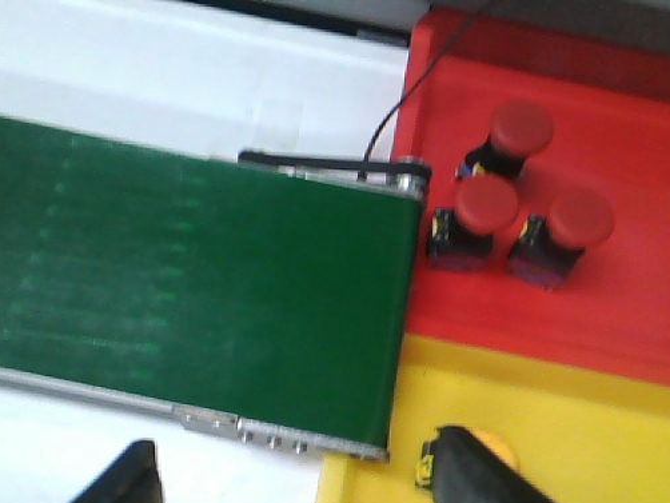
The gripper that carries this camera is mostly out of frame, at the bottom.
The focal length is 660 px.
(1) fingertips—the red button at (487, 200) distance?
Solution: 0.292 metres, roughly.
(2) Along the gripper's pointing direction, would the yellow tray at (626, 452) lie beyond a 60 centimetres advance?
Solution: nope
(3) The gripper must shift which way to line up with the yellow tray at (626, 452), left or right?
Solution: Should be right.
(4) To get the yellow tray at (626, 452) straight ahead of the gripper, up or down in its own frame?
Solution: Go down.
